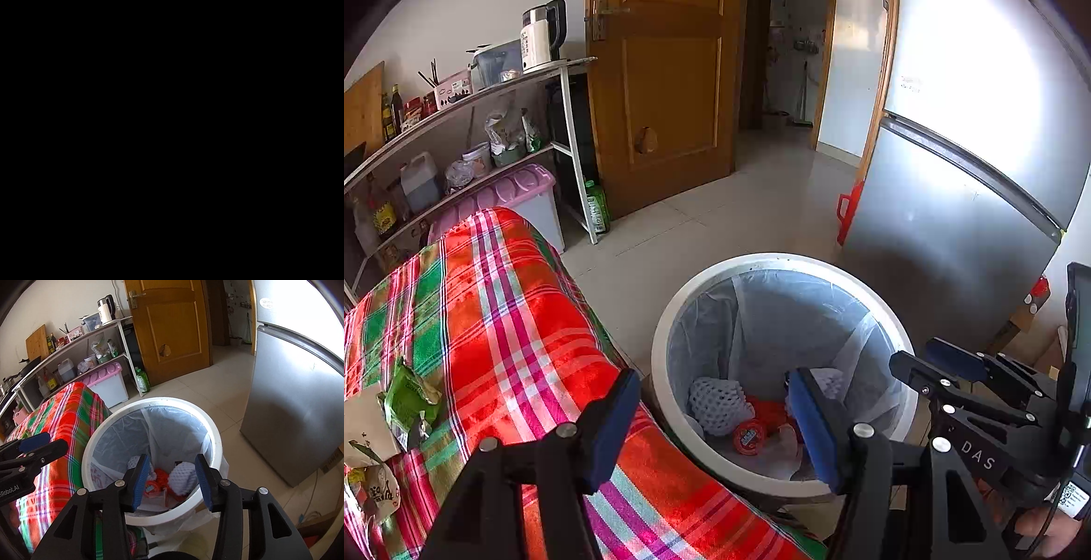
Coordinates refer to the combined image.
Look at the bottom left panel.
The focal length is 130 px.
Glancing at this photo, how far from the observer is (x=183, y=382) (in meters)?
1.261

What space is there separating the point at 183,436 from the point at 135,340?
1.095 m

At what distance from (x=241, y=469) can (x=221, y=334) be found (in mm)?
2557

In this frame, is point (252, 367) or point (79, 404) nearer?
point (79, 404)

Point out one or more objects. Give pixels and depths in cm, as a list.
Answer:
- bin (215,435): 18.9 cm

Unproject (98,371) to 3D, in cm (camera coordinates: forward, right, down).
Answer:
(107.3, -70.0, -52.1)

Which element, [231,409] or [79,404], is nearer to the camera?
[79,404]

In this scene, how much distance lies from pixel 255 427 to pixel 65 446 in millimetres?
697

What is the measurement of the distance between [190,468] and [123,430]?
0.563ft

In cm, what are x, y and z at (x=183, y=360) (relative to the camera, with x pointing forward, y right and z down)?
(124.9, 13.6, -66.2)

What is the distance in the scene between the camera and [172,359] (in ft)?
3.905

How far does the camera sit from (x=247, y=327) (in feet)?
7.121

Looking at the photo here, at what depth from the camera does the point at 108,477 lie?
236 mm

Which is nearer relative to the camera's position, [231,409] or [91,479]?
[91,479]

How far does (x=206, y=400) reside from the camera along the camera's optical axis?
101.9cm

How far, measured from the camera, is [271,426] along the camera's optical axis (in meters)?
0.453

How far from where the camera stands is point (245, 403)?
0.938m

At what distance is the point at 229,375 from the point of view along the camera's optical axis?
4.202ft
